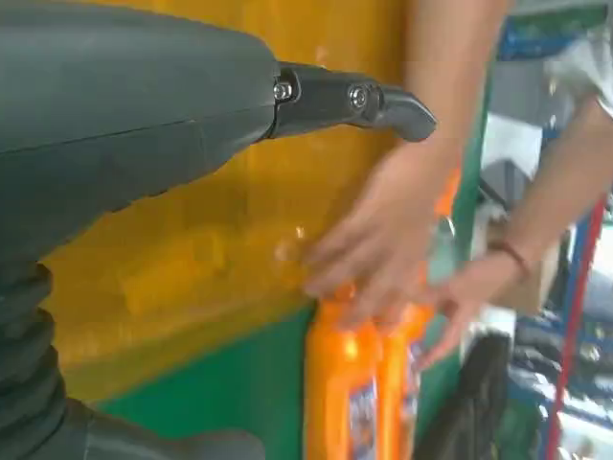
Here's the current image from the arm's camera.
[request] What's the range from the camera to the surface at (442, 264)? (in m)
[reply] around 0.702 meters
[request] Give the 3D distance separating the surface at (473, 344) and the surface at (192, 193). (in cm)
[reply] around 80.0 centimeters
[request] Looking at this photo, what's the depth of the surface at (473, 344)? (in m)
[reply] around 0.886 meters
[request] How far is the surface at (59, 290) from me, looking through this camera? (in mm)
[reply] around 234 millimeters
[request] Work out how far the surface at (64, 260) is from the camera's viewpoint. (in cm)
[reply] around 23.4 centimeters
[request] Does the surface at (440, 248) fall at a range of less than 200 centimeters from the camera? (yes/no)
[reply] yes
